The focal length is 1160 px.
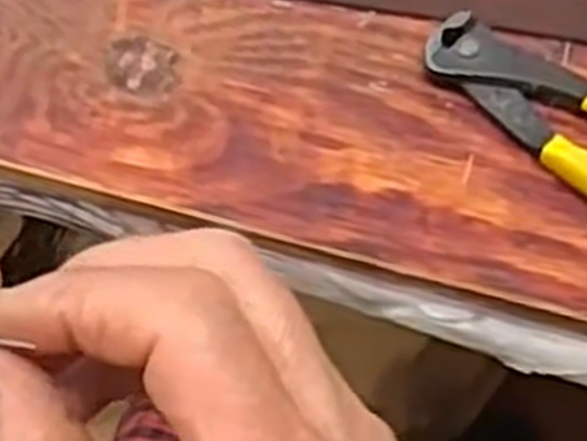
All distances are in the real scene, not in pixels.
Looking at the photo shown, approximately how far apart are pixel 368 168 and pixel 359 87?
37mm

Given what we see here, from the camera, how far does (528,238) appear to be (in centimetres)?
41.8

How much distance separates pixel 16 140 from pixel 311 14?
0.129m

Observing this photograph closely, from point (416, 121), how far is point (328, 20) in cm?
5.9

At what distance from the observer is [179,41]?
467mm

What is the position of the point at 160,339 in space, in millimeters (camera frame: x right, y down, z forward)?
(-24, 21, 209)

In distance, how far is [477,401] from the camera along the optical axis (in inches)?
44.40

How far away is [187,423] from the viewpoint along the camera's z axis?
21.0 centimetres

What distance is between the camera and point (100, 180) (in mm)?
435

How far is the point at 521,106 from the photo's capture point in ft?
1.431

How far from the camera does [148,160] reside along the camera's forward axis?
17.29 inches

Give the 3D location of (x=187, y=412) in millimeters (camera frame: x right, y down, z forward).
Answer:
(-19, 34, 210)

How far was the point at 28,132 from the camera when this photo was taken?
448 millimetres

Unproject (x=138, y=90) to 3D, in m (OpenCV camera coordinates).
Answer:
(-0.061, -0.051, 0.456)

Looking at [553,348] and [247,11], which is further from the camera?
[247,11]

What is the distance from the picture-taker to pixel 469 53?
1.454 feet

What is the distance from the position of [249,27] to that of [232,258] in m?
0.245

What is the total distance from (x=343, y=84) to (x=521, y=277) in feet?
0.341

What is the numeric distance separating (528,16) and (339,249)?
126mm
